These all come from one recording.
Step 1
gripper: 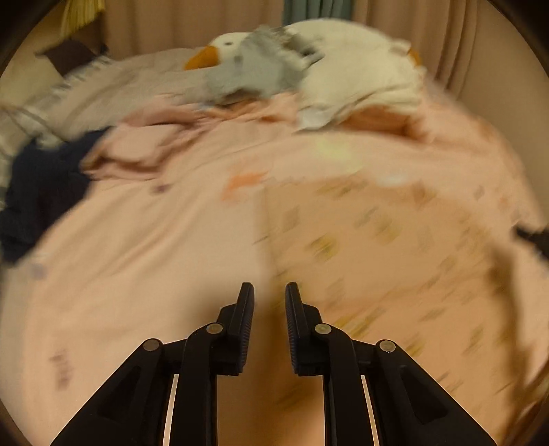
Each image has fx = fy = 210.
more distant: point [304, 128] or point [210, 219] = Point [304, 128]
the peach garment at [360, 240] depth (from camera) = 8.6 in
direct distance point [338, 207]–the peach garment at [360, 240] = 2.1 in
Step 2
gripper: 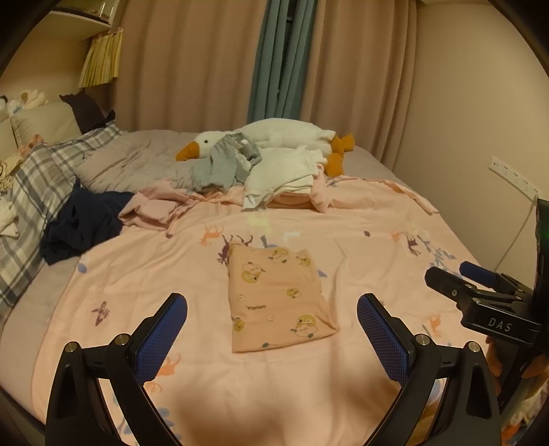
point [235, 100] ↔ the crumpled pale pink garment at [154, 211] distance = 42.3 in
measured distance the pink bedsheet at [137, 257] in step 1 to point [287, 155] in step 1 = 9.5 in
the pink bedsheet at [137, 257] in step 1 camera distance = 7.9 in
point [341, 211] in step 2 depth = 28.8 in
